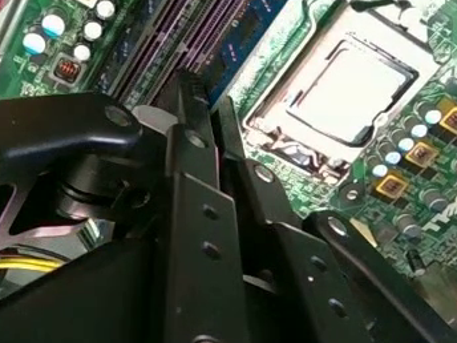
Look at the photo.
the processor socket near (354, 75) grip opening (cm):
6
